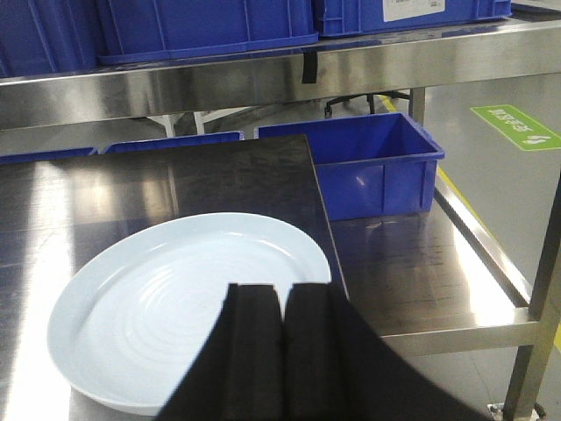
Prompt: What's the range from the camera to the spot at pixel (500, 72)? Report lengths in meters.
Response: Looks like 0.537 meters.

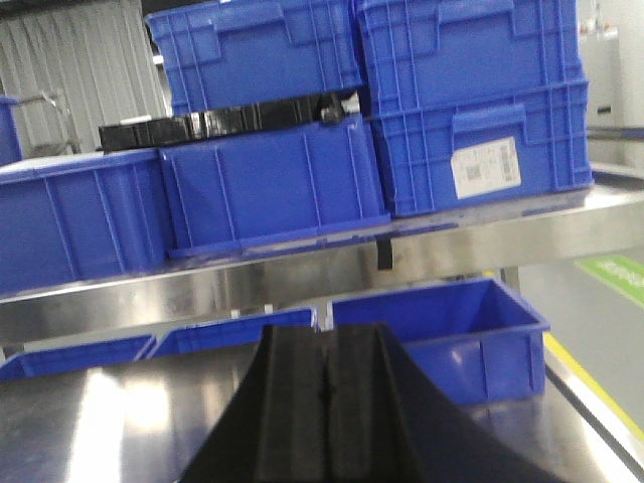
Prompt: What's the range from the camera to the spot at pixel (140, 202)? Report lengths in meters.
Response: Looks like 0.665 meters.

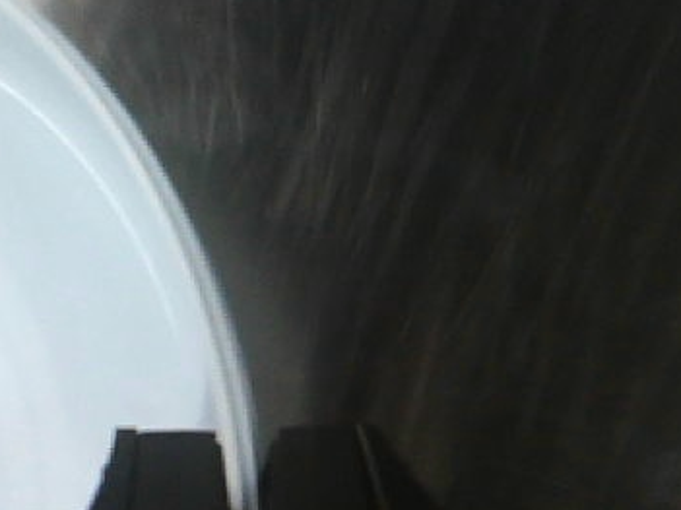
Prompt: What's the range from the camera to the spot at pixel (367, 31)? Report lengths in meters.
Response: Looks like 0.211 meters.

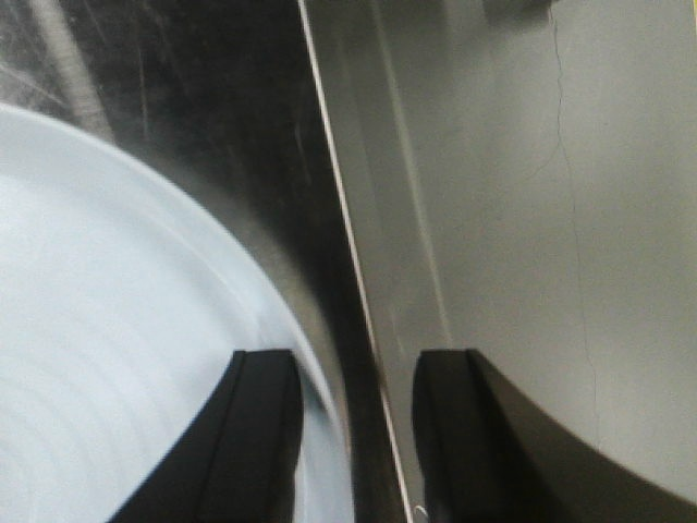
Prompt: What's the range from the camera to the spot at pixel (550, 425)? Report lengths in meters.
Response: Looks like 0.086 meters.

